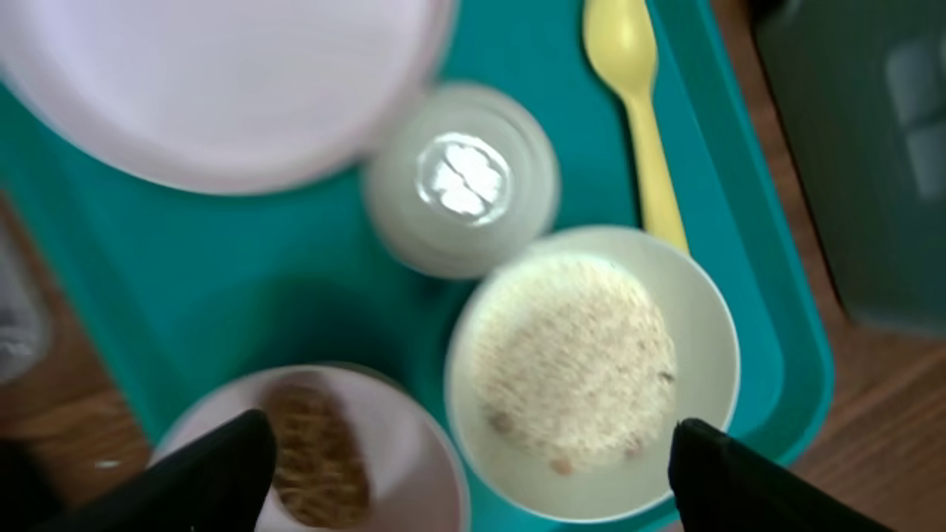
the white bowl at pixel x=606, y=494 side relative to gripper (left/right):
right
the white plate at pixel x=225, y=95 lateral displacement (mm):
left 108
lateral move to align with the yellow spoon at pixel x=618, y=30 (mm):
right 64
